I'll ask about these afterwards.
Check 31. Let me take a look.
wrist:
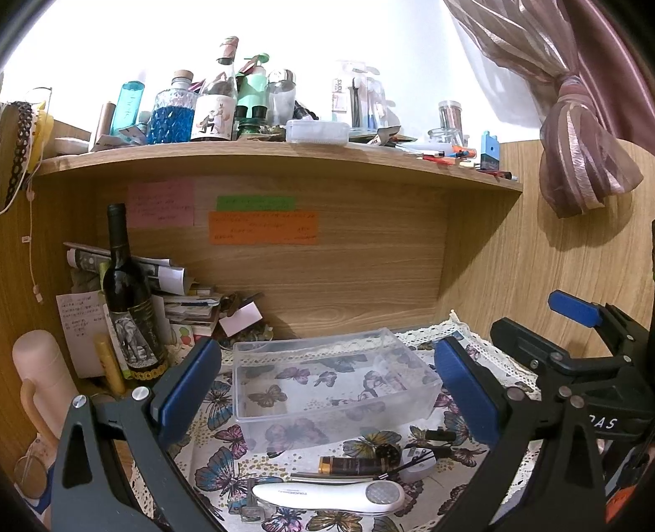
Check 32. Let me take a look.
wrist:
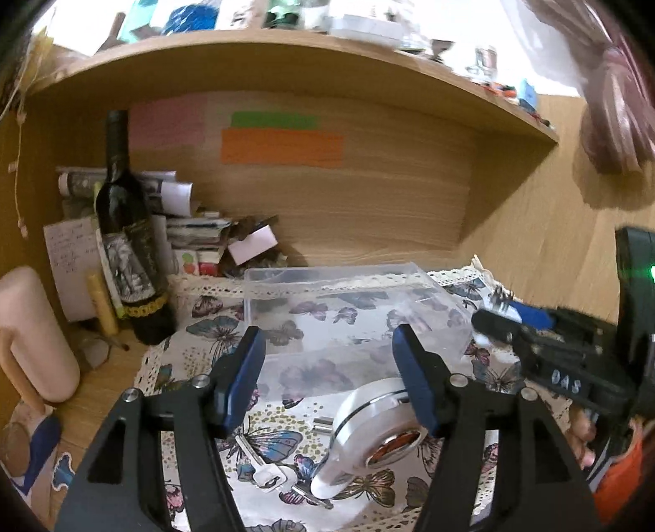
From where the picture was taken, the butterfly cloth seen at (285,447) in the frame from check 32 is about 19 cm away.
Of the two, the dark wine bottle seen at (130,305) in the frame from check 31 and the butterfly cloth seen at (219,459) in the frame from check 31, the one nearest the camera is the butterfly cloth.
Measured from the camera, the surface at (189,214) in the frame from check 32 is 31 cm away.
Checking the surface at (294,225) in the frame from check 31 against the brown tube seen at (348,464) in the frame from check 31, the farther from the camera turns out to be the surface at (294,225) in the frame from check 31.
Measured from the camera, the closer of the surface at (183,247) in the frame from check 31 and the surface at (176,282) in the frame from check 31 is the surface at (176,282) in the frame from check 31.
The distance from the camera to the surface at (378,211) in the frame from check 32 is 49 cm.
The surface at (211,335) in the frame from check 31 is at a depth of 40 cm.
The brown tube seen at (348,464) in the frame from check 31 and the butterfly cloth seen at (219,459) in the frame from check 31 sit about 15 cm from each other.
